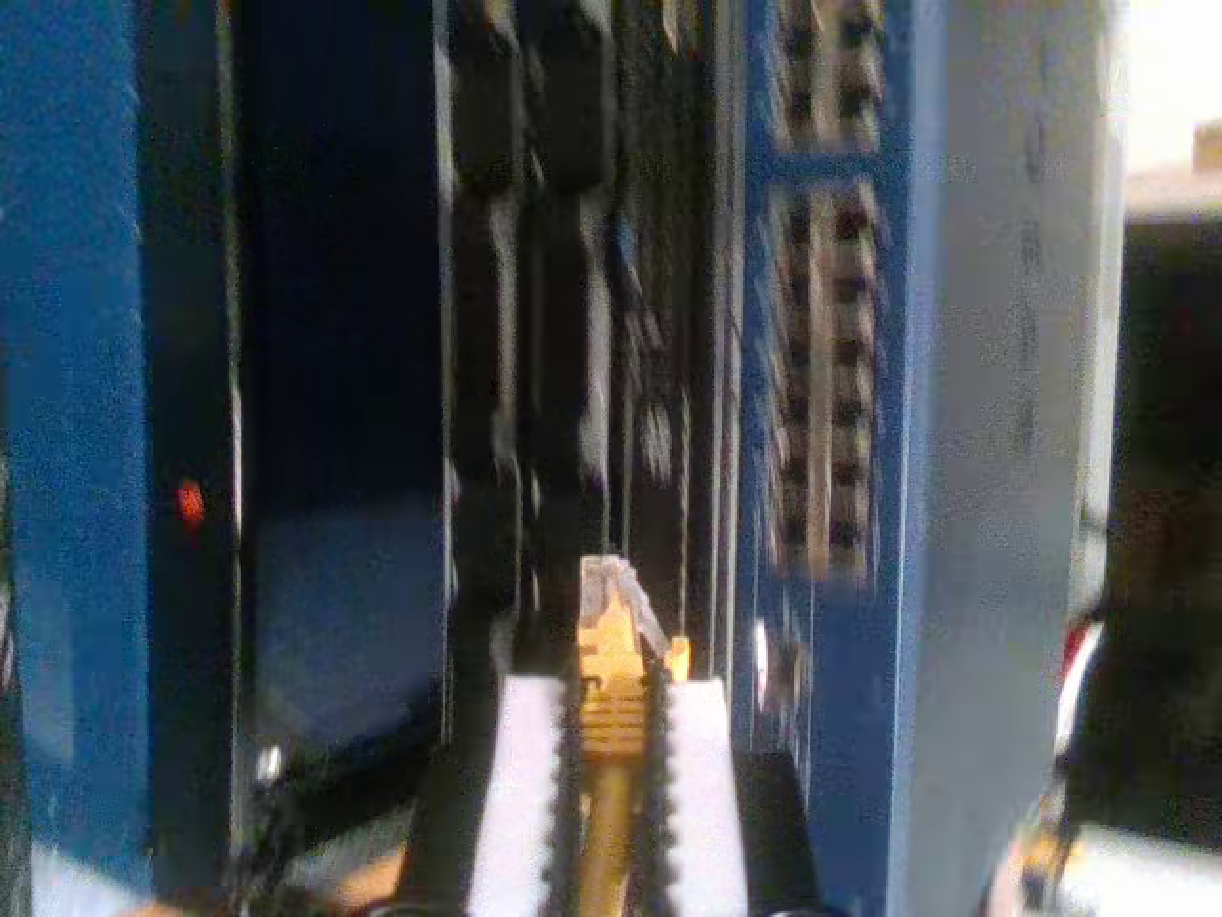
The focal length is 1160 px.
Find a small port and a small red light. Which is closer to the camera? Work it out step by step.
Small port: pixel (825, 228), depth: about 28.0 cm
Small red light: pixel (193, 511), depth: about 40.6 cm
Compare the depths: 28.0 < 40.6
Closer: small port
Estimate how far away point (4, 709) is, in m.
0.327
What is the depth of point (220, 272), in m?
0.396
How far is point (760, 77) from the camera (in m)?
0.284
